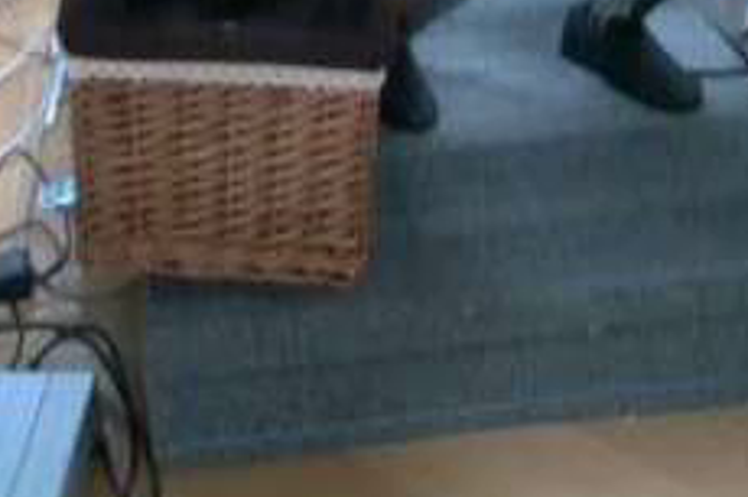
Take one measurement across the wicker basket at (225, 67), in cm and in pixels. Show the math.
Physical span: about 29.3 cm
Endpoints: (70, 61), (381, 75)
Apparent span = sqrt((381 - 70)^2 + (75 - 61)^2) = 311 px
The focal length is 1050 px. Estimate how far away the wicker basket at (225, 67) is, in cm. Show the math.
Depth = focal length * physical span / apparent span = 1050 * 29.3 / 311 = 98.9 cm
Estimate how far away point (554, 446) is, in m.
1.053
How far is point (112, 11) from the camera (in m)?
1.065
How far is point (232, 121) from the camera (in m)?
1.006
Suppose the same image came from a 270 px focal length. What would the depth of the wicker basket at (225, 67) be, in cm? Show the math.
Depth = focal length * physical span / apparent span = 270 * 29.3 / 311 = 25.4 cm
